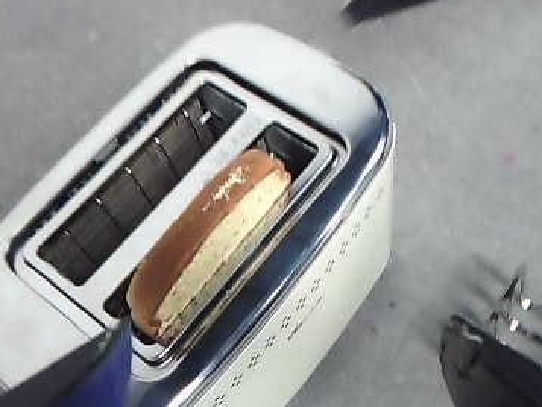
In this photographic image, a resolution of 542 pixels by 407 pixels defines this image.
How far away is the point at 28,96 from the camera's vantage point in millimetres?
664

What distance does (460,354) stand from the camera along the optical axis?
12.0cm

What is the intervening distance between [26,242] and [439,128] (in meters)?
0.357

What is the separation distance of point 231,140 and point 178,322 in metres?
0.112

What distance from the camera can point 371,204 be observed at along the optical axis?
0.393 metres

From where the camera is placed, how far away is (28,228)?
38.4 cm

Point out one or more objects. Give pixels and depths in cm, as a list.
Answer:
- bread (211, 243): 32.0 cm
- toaster (293, 295): 35.7 cm

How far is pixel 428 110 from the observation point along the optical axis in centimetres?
59.9

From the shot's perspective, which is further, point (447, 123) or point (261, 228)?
point (447, 123)

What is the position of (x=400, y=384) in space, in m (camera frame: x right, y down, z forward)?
(0.092, 0.130, 0.491)

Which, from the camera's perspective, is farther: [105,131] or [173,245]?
[105,131]

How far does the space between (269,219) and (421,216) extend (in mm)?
227

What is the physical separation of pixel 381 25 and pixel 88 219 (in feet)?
1.228

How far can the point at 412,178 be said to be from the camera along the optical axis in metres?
0.569

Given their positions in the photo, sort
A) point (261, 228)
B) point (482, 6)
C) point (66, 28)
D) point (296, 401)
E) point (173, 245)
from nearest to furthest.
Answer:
point (173, 245) → point (261, 228) → point (296, 401) → point (482, 6) → point (66, 28)

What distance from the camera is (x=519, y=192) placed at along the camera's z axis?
54.9 centimetres

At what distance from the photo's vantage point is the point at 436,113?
59.6 cm

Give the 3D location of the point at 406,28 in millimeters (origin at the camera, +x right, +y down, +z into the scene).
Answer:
(127, -165, 646)
